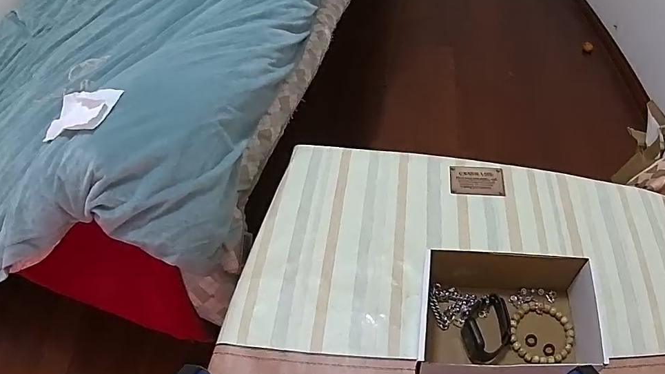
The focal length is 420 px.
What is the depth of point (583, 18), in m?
1.803
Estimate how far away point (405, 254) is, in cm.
50.6
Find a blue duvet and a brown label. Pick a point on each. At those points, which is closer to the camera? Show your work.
Blue duvet: at (185, 5), depth ≈ 69.2 cm
Brown label: at (488, 183), depth ≈ 56.5 cm
Depths: 56.5 < 69.2
Answer: brown label
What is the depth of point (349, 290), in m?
0.481
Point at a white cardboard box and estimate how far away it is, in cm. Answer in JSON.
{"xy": [480, 272], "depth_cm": 45.0}
